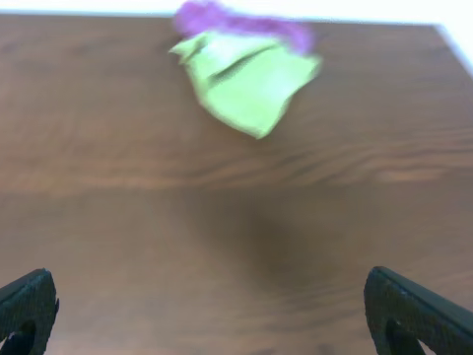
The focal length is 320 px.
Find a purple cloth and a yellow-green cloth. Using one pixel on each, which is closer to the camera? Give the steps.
Purple cloth: pixel (202, 16), depth: about 50.2 cm
Yellow-green cloth: pixel (243, 93), depth: about 43.3 cm
Depths: 43.3 < 50.2
Answer: yellow-green cloth
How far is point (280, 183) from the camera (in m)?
0.406
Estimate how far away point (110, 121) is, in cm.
43.1
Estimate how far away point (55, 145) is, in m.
0.404
